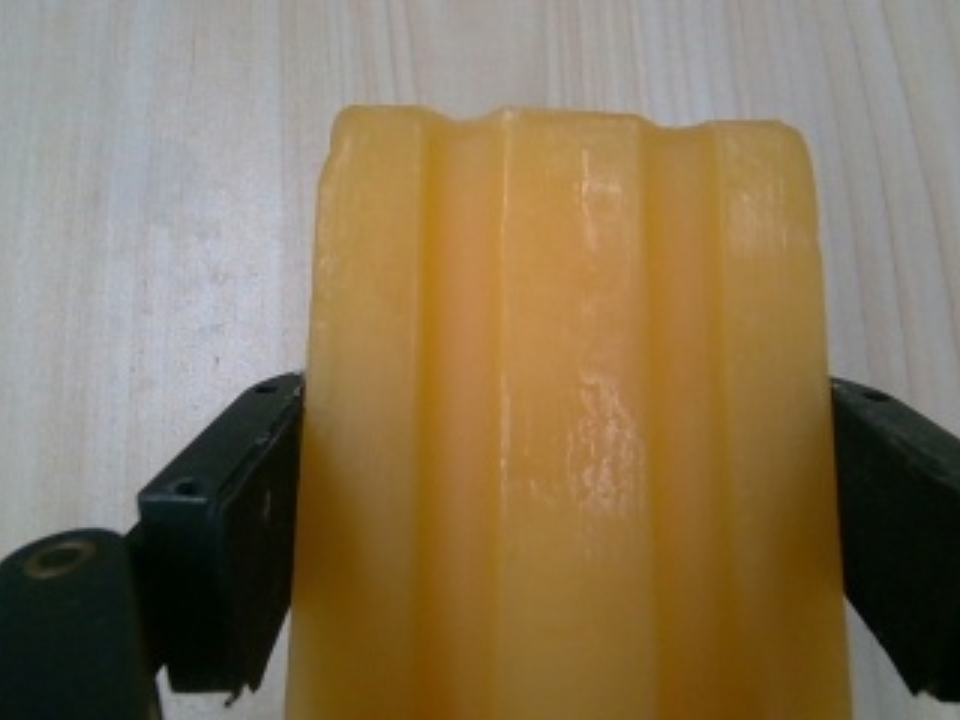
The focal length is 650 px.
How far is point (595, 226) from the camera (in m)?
0.08
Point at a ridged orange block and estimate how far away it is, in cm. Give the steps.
Location: (568, 550)
Endpoints: (307, 414), (829, 414)
Size in pixels = 829 − 307 = 522 px
Physical size ≈ 6.4 cm
Distance = focal length × physical size ÷ size in pixels = 650 × 6.4 ÷ 522 = 8.0 cm
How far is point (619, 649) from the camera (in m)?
0.07
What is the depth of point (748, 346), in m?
0.08
